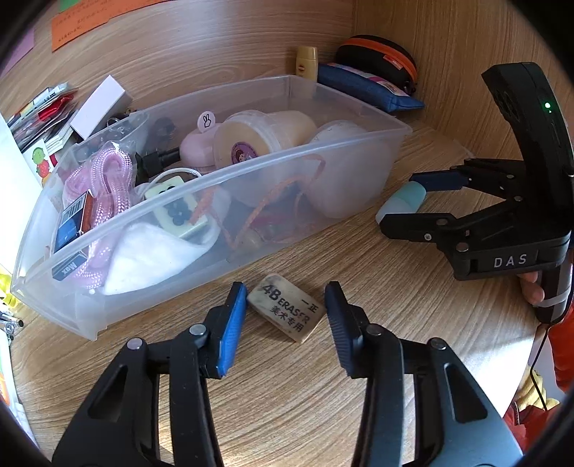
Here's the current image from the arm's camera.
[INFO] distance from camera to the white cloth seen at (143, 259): 9.0 centimetres
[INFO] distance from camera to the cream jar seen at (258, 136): 12.1 centimetres
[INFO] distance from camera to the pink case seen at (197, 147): 16.0 centimetres
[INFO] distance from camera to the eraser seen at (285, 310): 11.1 centimetres
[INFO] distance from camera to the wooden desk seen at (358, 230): 16.0 centimetres
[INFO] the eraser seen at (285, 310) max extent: 3.9 centimetres
